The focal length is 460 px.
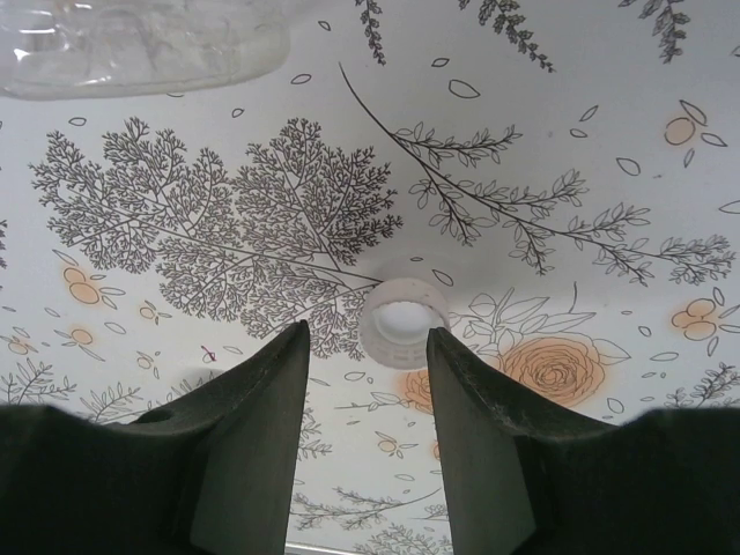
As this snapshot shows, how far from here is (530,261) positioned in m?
0.146

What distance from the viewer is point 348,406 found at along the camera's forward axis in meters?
0.191

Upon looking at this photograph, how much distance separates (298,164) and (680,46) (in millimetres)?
103

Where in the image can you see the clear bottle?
[139,34]

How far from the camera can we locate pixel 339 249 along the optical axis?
0.151 metres

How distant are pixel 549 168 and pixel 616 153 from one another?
1.8 cm

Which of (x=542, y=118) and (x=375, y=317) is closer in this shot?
(x=542, y=118)

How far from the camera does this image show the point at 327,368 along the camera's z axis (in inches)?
7.08

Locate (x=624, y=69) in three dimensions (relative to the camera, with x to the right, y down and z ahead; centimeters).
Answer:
(6.4, -5.2, 11.4)

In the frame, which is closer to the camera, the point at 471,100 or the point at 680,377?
the point at 471,100

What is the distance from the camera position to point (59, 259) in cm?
16.5

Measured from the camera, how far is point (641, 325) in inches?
6.07

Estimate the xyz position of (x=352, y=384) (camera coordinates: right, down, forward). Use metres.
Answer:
(-0.008, 0.044, 0.183)

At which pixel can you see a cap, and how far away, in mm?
(402, 318), 153 mm

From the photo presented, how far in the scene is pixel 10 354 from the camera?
196mm

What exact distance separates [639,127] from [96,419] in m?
0.247

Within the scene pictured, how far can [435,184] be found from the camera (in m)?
0.135

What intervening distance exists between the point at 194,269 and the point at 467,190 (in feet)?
0.321

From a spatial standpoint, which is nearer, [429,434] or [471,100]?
[471,100]

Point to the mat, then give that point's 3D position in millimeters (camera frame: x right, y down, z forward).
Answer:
[601,139], at (63, -37, 123)
